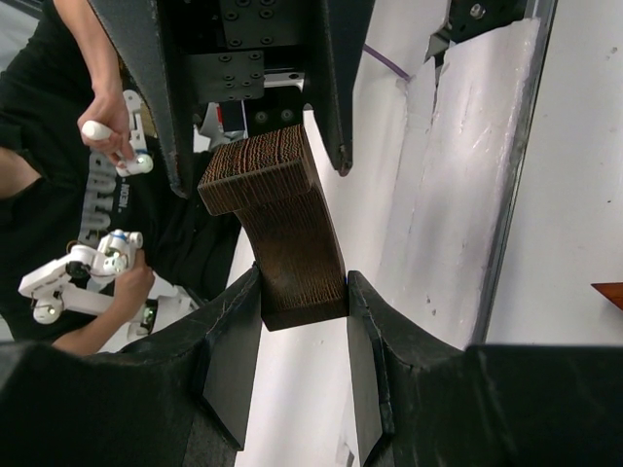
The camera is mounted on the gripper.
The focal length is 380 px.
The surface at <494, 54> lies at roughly 31.6 cm from the camera.
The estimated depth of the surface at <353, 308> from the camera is 11.8 cm.
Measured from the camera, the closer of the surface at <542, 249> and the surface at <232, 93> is the surface at <232, 93>.
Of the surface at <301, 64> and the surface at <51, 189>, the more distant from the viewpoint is the surface at <51, 189>.
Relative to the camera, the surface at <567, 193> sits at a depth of 24.6 cm.
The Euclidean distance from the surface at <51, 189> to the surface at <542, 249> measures 94.4 cm.
